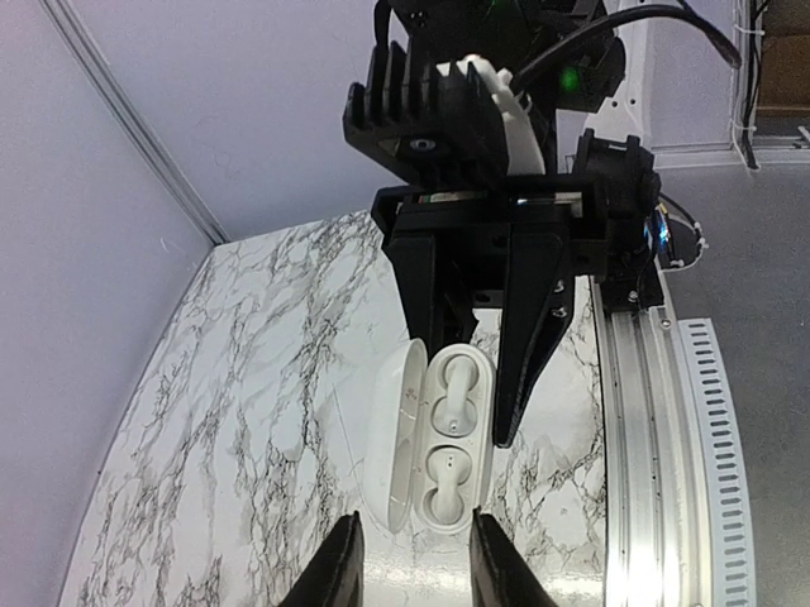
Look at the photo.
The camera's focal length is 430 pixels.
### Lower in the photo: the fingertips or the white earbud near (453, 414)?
The fingertips.

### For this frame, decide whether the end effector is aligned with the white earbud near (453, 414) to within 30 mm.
Yes.

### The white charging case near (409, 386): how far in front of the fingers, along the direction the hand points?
5.2 cm.

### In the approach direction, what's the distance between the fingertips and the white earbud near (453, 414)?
4.8 cm.

